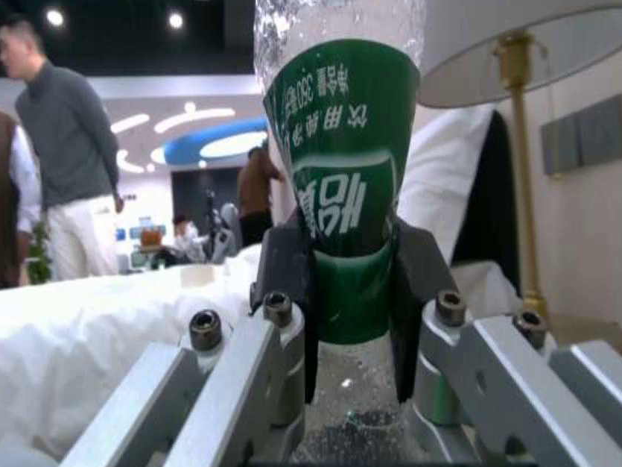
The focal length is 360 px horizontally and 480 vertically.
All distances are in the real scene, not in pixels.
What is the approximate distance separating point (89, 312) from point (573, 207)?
1022 mm

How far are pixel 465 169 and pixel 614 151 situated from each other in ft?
1.008

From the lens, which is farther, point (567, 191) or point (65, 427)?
point (567, 191)

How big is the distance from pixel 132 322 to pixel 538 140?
941 mm

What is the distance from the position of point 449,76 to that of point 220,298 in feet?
1.794

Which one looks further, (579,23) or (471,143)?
(471,143)

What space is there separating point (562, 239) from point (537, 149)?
170 millimetres

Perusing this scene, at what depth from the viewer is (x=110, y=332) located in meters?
0.666

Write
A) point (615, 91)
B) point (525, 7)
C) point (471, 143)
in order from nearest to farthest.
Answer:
point (525, 7)
point (615, 91)
point (471, 143)

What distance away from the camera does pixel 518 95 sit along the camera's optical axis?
59.7 centimetres

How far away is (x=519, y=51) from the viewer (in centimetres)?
57.4

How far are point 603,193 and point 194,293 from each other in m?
0.844

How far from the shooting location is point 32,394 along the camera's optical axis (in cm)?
60.6

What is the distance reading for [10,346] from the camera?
0.624 m

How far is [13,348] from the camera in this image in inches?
24.60

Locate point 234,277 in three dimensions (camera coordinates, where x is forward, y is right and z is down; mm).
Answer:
(797, -169, 73)

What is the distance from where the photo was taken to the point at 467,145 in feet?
3.198

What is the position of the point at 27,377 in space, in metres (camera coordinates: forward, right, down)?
(0.611, -0.482, 0.184)

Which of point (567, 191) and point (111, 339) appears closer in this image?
point (111, 339)

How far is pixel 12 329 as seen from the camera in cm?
64.4

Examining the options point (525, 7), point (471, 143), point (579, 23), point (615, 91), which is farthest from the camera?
point (471, 143)

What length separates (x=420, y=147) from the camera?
3.344ft

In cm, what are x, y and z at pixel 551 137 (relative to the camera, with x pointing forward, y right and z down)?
(83.2, 55.2, -16.5)
